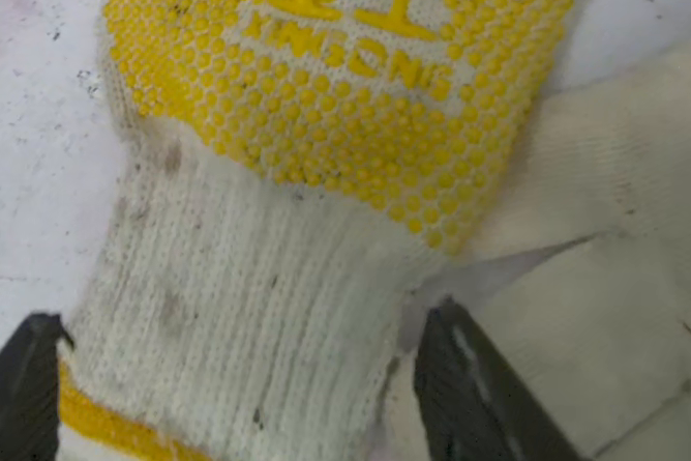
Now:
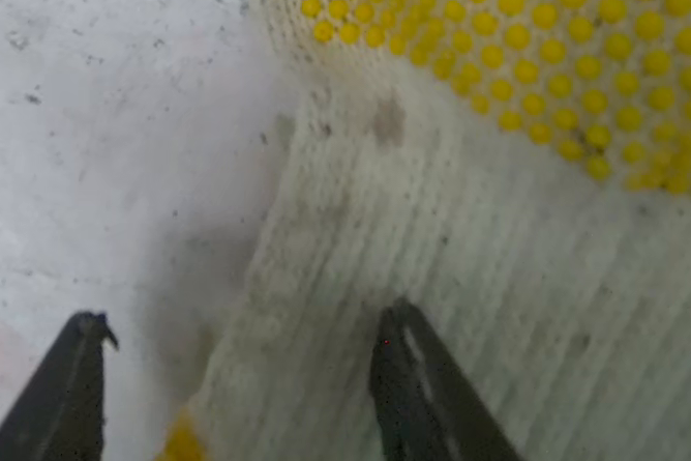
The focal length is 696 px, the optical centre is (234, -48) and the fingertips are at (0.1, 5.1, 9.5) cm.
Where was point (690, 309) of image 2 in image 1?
[331, 257]
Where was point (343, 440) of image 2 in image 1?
[146, 359]
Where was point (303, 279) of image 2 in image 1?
[123, 261]
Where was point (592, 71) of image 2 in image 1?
[244, 114]
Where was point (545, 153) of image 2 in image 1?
[239, 166]
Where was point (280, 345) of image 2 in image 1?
[111, 302]
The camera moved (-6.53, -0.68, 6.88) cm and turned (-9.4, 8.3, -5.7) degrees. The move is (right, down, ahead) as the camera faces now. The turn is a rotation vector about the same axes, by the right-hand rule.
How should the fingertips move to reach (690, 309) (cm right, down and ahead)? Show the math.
Same point in image 1: (331, 257)
Lens distortion: small
Without the rotation = (331, 257) rotated by (9.4, -8.3, 5.7) degrees = (204, 130)
Disparity in x = 204 - 690 = -486 px
Pixels from centre = 204 - 234 = -30 px
Depth = (focal length · move right - pixels from centre · move ahead) / disparity = (696 · (-6.53) - (-30) · 6.88) / (-486) = (-4544.88 - (-206.4)) / (-486) = -4338.48 / (-486) = 8.9 cm
Right of the camera ≈ 5.9 cm
Down from the camera ≈ 4.3 cm
Offset = (right, down, depth) - fingertips = (5.9, 4.3, 8.9) - (0.1, 5.1, 9.5) = (5.8, -0.8, -0.6) cm
Is that point where the fingertips would close? no
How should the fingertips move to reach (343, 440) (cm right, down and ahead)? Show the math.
Same point in image 1: (146, 359)
Lens distortion: small
Without the rotation = (146, 359) rotated by (9.4, -8.3, 5.7) degrees = (19, 213)
Disparity in x = 19 - 343 = -324 px
Pixels from centre = 19 - 234 = -215 px
Depth = (focal length · move right - pixels from centre · move ahead) / disparity = (696 · (-6.53) - (-215) · 6.88) / (-324) = (-4544.88 - (-1479.2)) / (-324) = -3065.68 / (-324) = 9.5 cm
Right of the camera ≈ 1.5 cm
Down from the camera ≈ 6.2 cm
Offset = (right, down, depth) - fingertips = (1.5, 6.2, 9.5) - (0.1, 5.1, 9.5) = (1.4, 1.1, 0.0) cm
Is that point where the fingertips would close? yes
